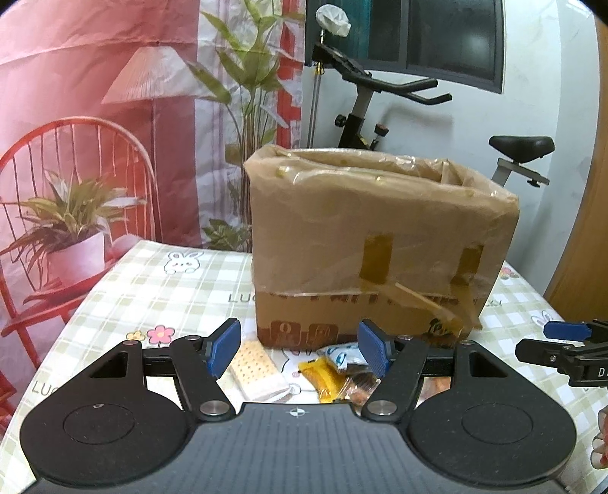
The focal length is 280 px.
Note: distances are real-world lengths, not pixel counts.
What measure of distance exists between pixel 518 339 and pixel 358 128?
919 mm

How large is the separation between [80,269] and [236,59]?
24.34 inches

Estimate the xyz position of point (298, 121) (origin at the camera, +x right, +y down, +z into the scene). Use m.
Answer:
(0.004, -0.440, 0.847)

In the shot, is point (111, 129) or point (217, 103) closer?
point (111, 129)

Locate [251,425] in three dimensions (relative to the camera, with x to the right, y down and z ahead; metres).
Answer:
(-0.010, 0.037, 0.054)

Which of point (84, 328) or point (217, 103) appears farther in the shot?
point (217, 103)

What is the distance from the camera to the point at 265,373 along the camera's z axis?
29.9 cm

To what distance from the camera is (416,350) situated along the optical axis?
0.293ft

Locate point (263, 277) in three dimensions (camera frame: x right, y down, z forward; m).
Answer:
(-0.035, 0.022, 0.295)

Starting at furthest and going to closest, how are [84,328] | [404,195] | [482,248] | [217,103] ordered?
[217,103], [84,328], [482,248], [404,195]

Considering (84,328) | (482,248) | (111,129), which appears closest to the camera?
(482,248)

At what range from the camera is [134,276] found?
0.47 metres

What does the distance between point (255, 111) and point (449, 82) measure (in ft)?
2.86

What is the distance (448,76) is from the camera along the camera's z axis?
3.170ft

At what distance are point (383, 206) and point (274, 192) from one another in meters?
0.10

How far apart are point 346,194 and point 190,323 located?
285mm

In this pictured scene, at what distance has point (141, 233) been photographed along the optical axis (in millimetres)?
589

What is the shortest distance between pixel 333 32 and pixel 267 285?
4.826 ft

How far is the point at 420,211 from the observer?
0.25 meters

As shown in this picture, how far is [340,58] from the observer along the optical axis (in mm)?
865

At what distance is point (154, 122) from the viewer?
0.50 metres

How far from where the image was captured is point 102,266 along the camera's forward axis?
0.52m

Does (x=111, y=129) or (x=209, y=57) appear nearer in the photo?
(x=111, y=129)
